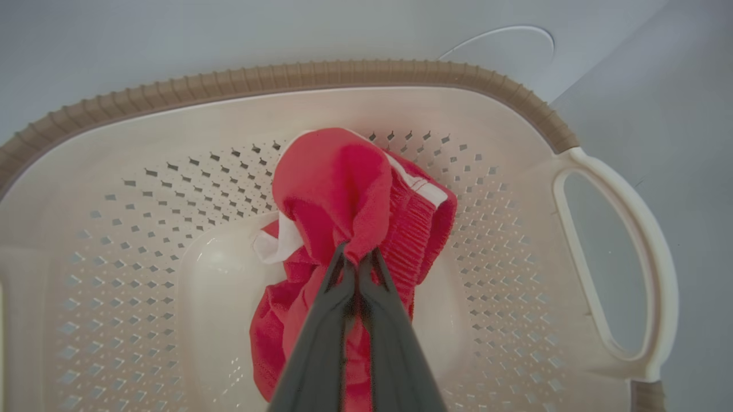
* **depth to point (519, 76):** 239 mm
